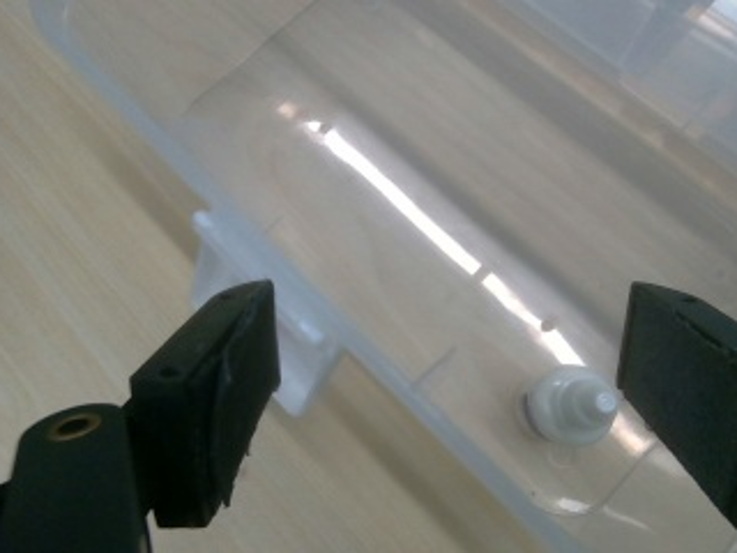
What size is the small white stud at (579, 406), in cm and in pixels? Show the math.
Actual size ≈ 4.3 cm
Edge pixels: (526, 406), (618, 406)
Size in pixels = 618 - 526 = 92 px
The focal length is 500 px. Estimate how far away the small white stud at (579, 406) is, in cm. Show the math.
Depth = focal length · actual size / size in pixels = 500 · 4.3 / 92 = 23.4 cm
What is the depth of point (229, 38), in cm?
30.4
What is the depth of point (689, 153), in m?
0.270
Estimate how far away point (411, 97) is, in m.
0.287
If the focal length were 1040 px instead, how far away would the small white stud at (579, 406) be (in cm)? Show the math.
Depth = focal length · actual size / size in pixels = 1040 · 4.3 / 92 = 48.6 cm
